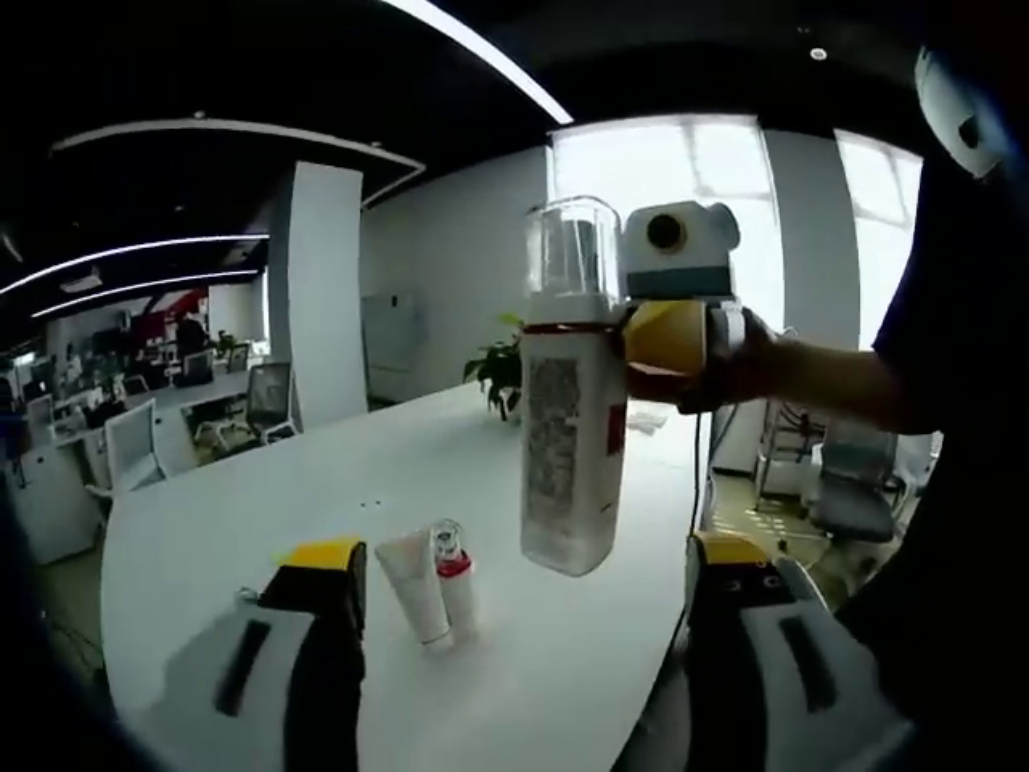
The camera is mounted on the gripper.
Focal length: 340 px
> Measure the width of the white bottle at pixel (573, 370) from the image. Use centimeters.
3.0 centimeters
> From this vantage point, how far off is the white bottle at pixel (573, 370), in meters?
0.093 meters
